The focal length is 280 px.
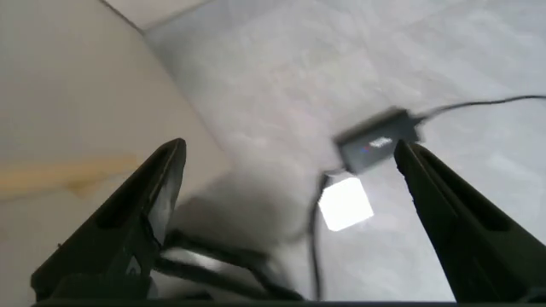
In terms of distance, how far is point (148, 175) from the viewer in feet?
0.346

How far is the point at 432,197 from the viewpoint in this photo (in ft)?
0.351

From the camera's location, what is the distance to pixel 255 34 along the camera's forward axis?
69.8cm

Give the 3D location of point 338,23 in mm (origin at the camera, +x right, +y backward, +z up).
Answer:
(164, -683, 319)

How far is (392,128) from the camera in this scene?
679mm

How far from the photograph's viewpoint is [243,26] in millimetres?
697

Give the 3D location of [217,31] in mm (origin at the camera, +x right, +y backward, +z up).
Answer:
(-137, -702, 308)

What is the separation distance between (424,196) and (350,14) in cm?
68.5

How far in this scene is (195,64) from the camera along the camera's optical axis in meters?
0.714

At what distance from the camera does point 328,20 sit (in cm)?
68.4

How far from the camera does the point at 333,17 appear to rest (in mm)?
683
